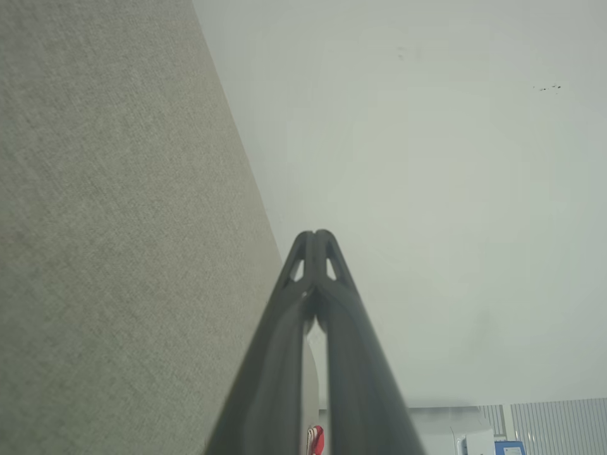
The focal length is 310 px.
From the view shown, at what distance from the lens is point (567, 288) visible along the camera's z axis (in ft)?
2.492

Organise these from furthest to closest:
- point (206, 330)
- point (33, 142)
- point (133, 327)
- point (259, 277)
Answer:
point (259, 277) → point (206, 330) → point (133, 327) → point (33, 142)

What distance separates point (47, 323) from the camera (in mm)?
149

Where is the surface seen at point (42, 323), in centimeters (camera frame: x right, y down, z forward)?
(-11.8, 4.3, 14.7)

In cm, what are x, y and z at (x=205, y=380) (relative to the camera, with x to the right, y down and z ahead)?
(-7.8, 12.2, 25.8)

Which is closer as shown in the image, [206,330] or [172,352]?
[172,352]

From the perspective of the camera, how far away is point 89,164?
0.577ft

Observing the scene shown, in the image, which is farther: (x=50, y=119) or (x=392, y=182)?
(x=392, y=182)

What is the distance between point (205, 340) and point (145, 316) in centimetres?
7.2

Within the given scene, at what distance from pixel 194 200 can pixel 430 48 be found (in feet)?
1.515

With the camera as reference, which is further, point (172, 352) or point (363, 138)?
point (363, 138)

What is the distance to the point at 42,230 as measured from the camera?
5.87 inches

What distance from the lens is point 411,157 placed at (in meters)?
0.602

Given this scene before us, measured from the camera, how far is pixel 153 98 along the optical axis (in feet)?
0.772

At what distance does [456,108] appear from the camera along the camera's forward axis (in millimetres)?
537

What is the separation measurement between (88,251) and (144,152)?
0.081 meters

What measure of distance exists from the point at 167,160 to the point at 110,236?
81mm

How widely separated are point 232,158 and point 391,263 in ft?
1.741

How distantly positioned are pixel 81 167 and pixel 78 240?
0.039 metres

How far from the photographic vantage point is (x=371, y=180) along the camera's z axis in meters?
0.639

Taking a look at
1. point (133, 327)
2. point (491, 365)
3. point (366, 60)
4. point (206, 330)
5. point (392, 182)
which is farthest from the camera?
point (491, 365)

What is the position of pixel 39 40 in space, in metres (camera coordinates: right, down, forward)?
(-0.131, -0.093, 0.154)

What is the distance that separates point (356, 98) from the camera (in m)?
0.547
